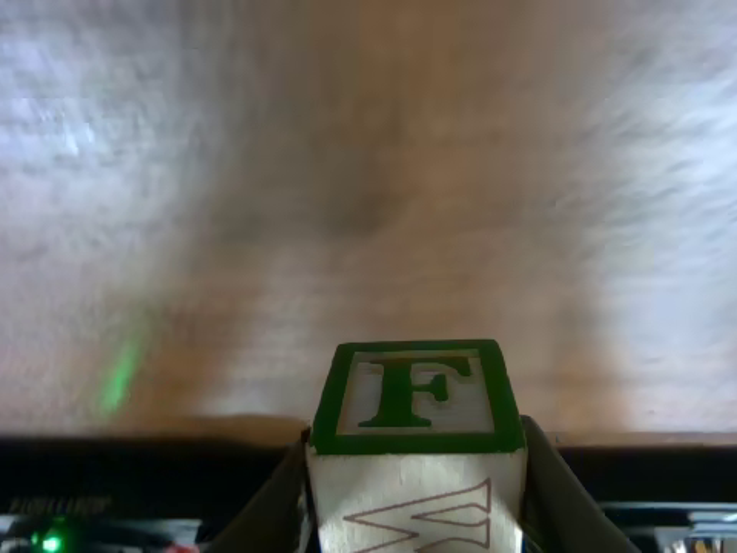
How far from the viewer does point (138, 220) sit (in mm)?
113

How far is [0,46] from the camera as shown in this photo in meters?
0.08

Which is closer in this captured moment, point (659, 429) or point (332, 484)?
point (332, 484)

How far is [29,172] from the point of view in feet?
0.34

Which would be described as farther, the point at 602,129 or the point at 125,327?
the point at 125,327

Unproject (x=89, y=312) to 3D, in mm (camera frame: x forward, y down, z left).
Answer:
(145, 10, 77)

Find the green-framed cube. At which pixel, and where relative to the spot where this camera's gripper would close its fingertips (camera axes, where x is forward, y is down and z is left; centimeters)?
(412, 390), offset (-1.5, -1.6, 0.0)

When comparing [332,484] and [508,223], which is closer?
[332,484]

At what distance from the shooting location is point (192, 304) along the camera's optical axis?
0.452ft

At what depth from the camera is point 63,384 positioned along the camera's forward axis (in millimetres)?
185

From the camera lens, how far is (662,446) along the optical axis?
19.1 centimetres

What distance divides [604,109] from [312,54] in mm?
49

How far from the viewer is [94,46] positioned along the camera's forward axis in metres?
0.08

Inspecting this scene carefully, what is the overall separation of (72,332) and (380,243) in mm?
103

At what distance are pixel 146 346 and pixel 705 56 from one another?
157 mm

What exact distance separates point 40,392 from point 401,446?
0.579ft

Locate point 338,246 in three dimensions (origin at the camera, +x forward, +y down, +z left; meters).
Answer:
(0.114, -0.007, 0.006)

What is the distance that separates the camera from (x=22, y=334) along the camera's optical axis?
0.16 metres
